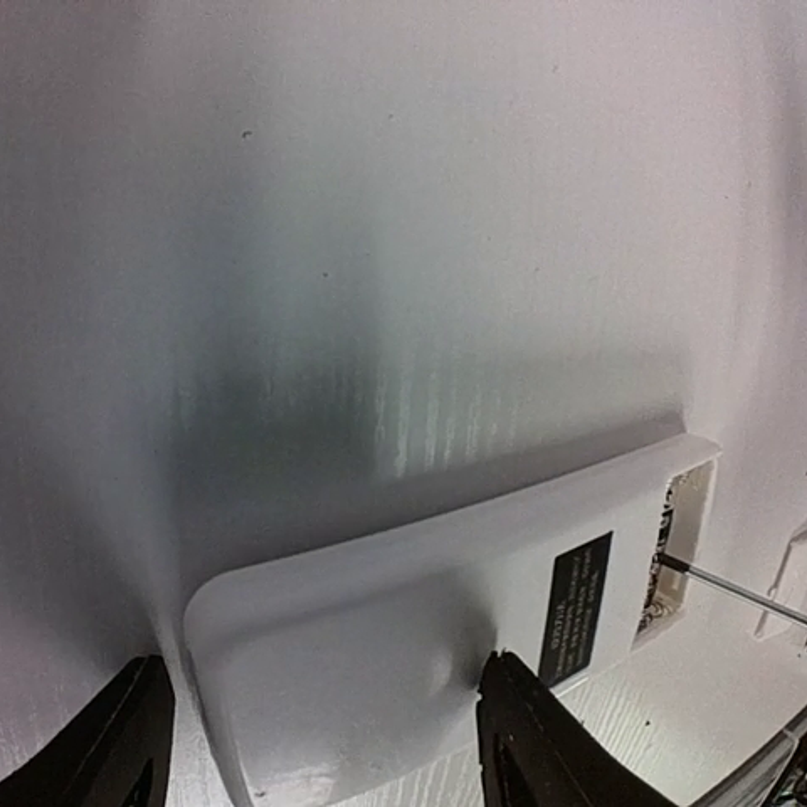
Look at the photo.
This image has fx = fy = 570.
Taken left-right from the claw, the black label at 580,570 is located 0.050 meters right.
Counting only the direction the gripper points, the black label at 580,570 is ahead of the jaw tips by 0.015 meters.
